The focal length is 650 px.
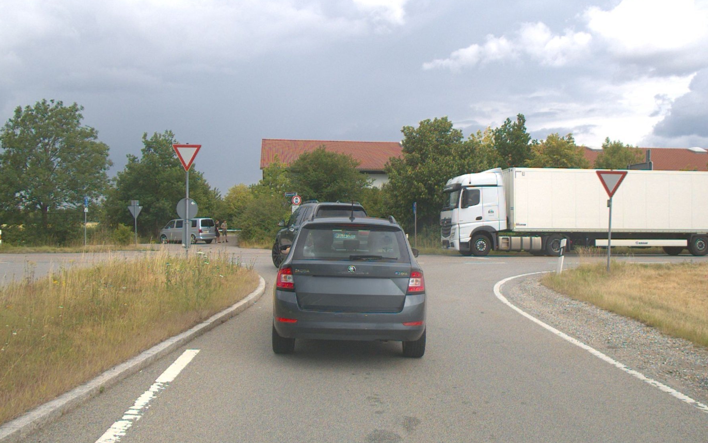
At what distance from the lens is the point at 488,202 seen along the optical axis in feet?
99.0

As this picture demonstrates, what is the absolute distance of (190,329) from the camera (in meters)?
7.78

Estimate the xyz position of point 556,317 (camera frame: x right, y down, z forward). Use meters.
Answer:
(3.32, 1.49, 10.61)

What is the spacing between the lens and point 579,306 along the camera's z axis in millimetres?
11479

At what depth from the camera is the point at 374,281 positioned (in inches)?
250

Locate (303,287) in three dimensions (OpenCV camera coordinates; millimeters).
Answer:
(-496, 611, 6275)

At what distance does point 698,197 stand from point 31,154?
3669 cm

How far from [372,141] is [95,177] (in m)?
36.5

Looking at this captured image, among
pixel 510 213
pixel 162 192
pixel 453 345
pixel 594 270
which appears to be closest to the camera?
pixel 453 345

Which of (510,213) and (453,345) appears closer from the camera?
(453,345)

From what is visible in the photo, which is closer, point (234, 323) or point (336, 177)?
point (234, 323)

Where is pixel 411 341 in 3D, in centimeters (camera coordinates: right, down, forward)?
(56, 110, 625)

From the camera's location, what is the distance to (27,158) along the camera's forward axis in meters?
37.3

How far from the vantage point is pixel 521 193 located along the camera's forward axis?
99.7 ft

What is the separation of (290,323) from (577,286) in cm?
932

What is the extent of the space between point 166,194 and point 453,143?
26.8m

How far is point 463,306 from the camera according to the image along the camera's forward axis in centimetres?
1127

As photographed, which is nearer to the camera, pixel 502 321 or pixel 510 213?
pixel 502 321

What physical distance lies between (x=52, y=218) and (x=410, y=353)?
3858 cm

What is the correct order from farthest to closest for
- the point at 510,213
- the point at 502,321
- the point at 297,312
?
the point at 510,213 → the point at 502,321 → the point at 297,312

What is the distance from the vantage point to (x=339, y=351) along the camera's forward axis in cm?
616

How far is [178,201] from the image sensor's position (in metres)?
58.2

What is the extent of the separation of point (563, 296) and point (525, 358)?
616cm
